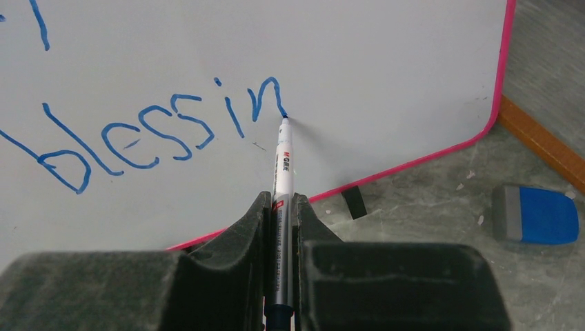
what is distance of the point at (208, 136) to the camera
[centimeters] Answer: 18.6 cm
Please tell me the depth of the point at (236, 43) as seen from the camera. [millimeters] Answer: 156 mm
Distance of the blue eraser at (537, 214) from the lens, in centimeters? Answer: 22.7 cm
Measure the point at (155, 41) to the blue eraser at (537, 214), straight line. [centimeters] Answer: 28.6 cm
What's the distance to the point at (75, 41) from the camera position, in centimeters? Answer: 14.7 cm
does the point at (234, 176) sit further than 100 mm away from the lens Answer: Yes
